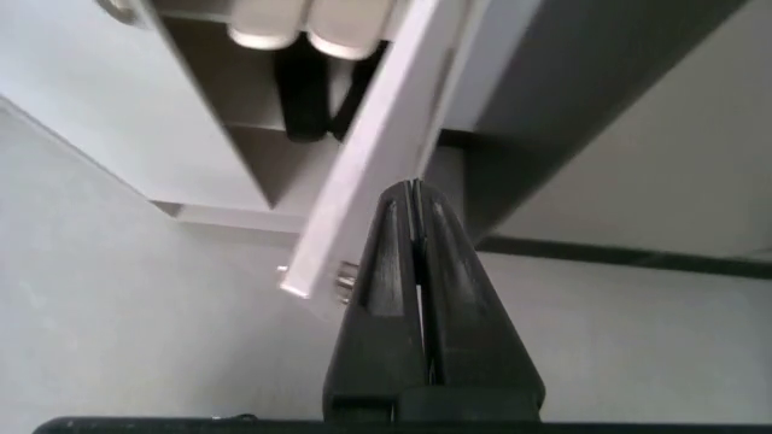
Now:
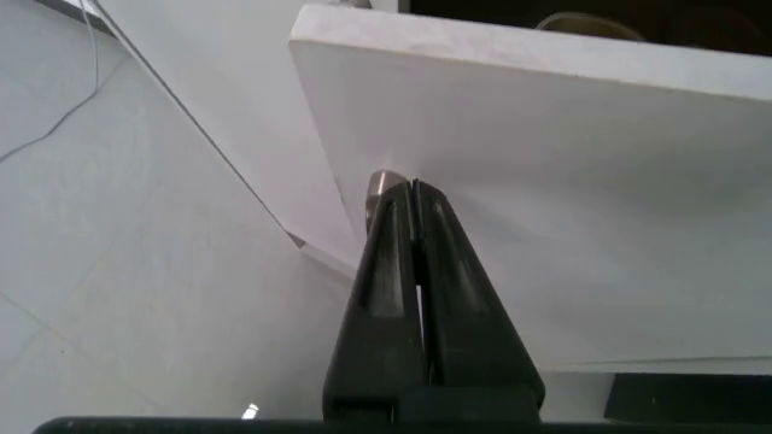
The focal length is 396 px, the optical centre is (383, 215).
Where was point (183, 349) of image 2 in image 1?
[92, 347]
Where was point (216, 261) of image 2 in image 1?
[94, 259]
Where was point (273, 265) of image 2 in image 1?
[154, 243]
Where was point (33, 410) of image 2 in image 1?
out of view
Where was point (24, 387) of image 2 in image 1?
out of view
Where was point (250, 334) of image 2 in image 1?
[154, 308]
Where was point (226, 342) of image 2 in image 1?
[133, 324]
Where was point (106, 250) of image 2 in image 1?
out of view
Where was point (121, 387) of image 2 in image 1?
[38, 410]
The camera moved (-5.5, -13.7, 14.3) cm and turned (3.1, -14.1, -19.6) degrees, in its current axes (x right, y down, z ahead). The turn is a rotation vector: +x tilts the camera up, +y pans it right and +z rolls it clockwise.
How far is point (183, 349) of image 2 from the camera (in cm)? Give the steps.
In image 1: (92, 347)
Lens distortion: small
Without the rotation = (92, 347) rotated by (-3.1, 14.1, 19.6) degrees = (192, 273)
Parallax in y = 273 - 349 = -76 px
Pixels from centre = 273 - 215 = 58 px
Depth = (focal length × move down - pixels from centre × move ahead) / parallax = (396 × (-13.7) - 58 × 14.3) / (-76) = (-5425.2 - 829.4) / (-76) = -6254.6 / (-76) = 82.3 cm
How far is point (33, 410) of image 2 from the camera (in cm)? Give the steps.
In image 1: out of view, so can't triangulate
Depth by eye ≈ 82.5 cm
